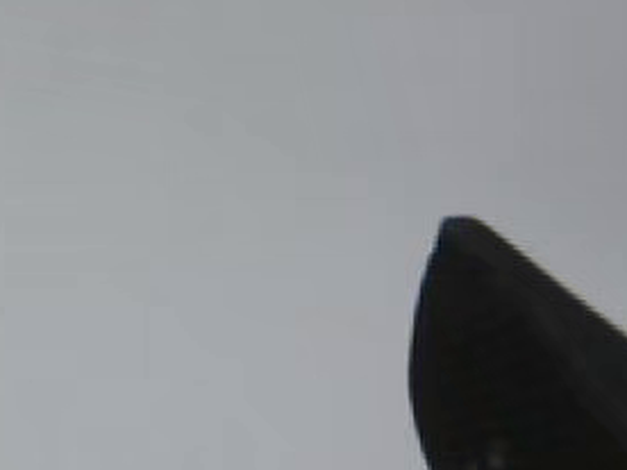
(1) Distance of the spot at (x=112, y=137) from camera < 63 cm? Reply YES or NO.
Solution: YES.
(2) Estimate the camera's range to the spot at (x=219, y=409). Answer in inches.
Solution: The depth is 13.3 in.
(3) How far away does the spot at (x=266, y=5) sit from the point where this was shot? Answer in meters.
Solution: Roughly 0.429 m from the viewpoint.
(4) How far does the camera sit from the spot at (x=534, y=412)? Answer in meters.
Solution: The depth is 0.099 m.
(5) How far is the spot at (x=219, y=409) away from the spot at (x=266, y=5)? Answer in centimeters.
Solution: Approximately 16.8 cm.
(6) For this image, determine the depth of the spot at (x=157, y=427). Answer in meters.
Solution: I'd estimate 0.331 m.
